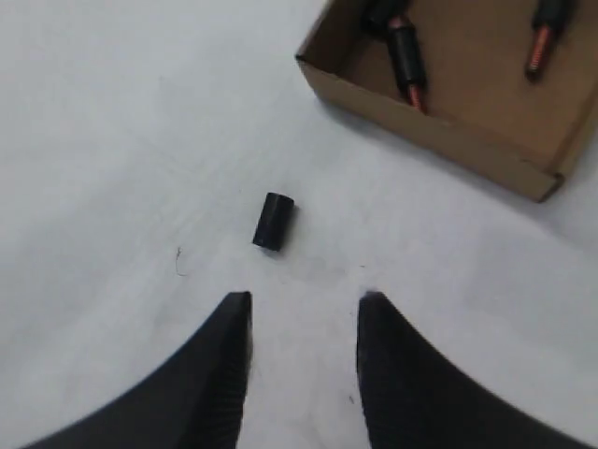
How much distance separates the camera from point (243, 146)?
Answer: 11.7 inches
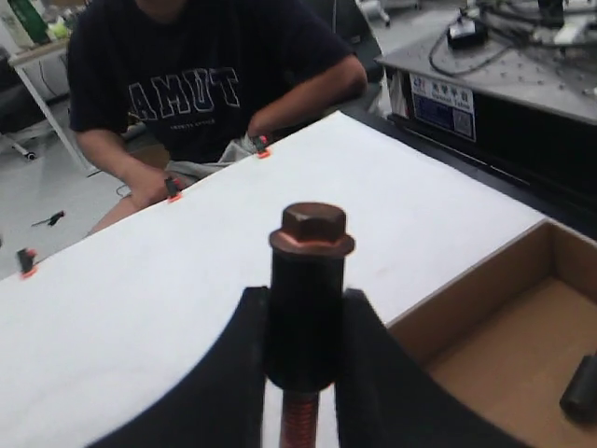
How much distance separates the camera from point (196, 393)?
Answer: 2.8 inches
